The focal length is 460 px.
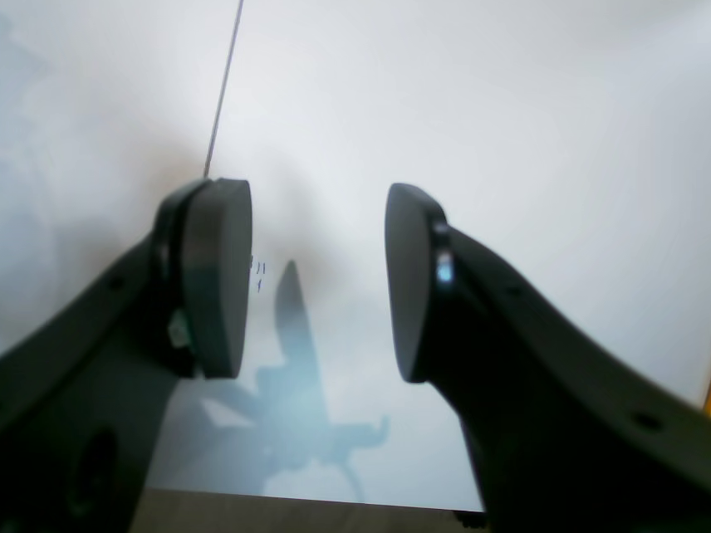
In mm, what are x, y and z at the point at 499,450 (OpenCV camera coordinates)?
(23, 30, 78)

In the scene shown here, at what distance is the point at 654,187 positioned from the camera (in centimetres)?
30.5

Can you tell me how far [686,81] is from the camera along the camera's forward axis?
303mm

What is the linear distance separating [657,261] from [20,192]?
14.44 inches

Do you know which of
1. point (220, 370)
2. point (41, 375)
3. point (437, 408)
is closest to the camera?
point (41, 375)

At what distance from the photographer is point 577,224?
28.9 centimetres

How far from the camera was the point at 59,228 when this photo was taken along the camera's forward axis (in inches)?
7.63

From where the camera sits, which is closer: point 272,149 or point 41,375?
point 41,375

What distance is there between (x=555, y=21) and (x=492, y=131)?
73mm

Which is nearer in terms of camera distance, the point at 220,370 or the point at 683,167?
the point at 220,370

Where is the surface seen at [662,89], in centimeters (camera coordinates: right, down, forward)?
(18.9, -11.0, 29.7)

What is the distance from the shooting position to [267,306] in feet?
0.758

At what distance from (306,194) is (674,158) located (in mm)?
242

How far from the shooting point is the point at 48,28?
18.2 centimetres

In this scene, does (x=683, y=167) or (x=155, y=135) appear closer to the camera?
(x=155, y=135)

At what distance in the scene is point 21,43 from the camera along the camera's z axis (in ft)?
0.588

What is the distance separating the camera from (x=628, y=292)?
30.9 cm

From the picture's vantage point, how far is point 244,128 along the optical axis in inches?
8.49

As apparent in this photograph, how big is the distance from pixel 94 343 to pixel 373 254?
189 millimetres

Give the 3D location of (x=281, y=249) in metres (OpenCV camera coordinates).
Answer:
(-0.039, -0.009, 0.230)

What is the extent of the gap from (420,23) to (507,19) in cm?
5.3

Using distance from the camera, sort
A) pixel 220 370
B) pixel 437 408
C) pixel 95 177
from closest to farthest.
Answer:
pixel 220 370
pixel 95 177
pixel 437 408

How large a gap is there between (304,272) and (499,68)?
156mm
